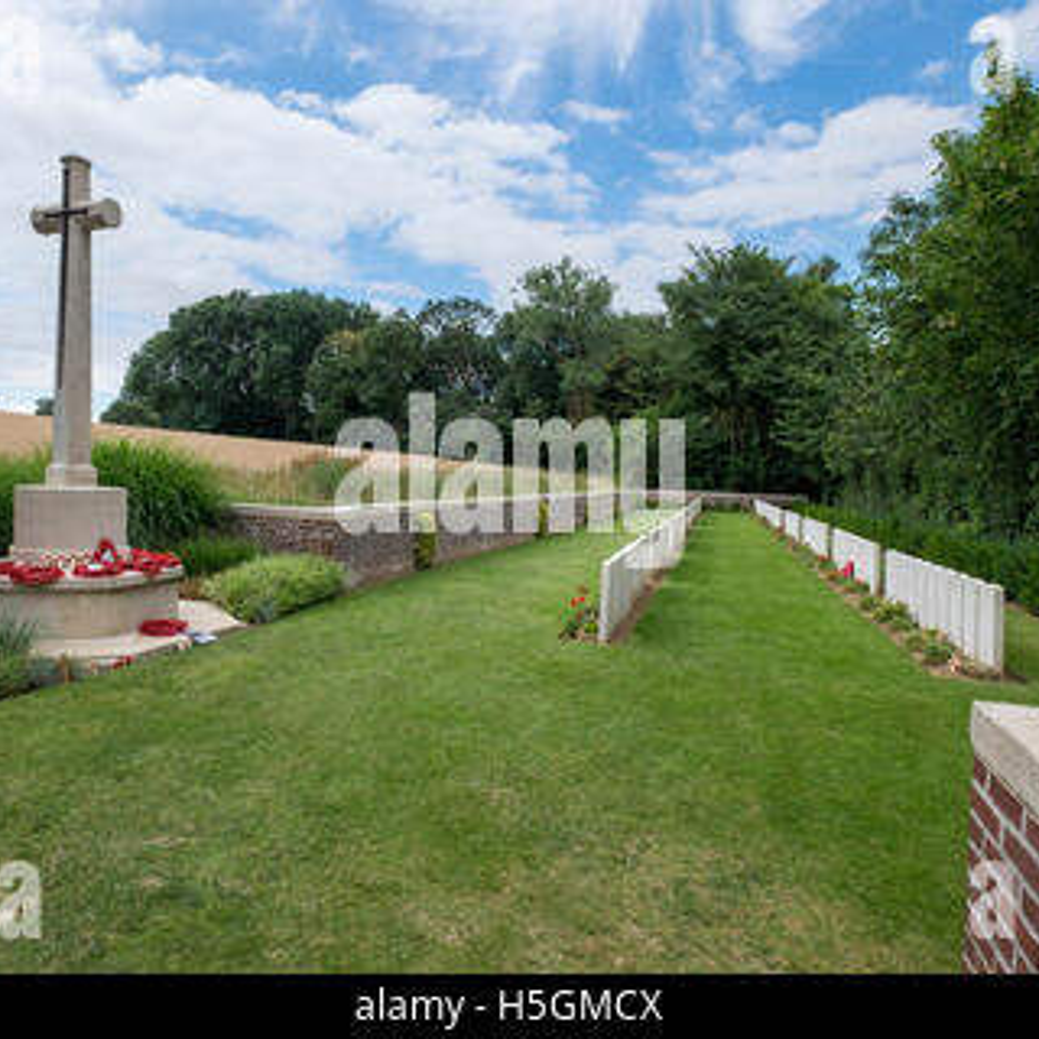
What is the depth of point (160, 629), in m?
5.672
